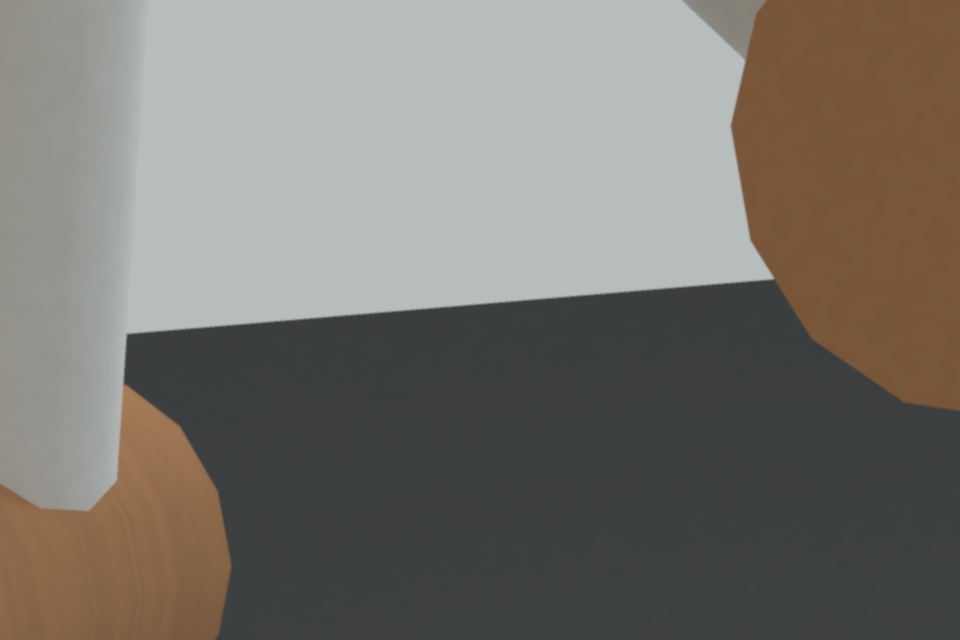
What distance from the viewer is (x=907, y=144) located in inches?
21.75

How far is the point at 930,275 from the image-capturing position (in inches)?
21.80

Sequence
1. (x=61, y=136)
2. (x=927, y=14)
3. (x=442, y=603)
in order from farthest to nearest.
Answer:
1. (x=442, y=603)
2. (x=61, y=136)
3. (x=927, y=14)

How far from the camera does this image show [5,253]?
803mm

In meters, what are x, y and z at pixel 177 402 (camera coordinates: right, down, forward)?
(-0.434, 0.118, 5.127)

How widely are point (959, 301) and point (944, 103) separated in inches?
1.21

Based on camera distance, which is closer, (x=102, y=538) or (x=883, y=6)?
(x=883, y=6)

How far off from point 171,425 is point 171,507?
2.5 cm

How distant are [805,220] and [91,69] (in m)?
0.28

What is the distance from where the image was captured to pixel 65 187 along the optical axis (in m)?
0.80

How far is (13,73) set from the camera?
0.79m

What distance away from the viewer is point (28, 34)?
791 mm

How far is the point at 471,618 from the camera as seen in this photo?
4107mm

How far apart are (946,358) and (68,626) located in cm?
32.1

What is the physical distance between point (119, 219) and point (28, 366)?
0.04 meters

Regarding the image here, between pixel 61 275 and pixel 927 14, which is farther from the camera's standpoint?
pixel 61 275

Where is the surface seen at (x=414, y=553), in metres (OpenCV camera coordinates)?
(-0.080, 0.286, 4.371)

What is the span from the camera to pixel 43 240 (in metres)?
0.81

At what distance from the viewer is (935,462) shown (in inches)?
191.36

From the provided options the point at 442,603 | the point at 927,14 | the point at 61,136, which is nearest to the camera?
the point at 927,14

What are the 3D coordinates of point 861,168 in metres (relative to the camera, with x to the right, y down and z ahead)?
(0.060, -0.024, 0.558)

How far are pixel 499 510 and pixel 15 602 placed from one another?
3775 mm

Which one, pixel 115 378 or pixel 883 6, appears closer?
pixel 883 6
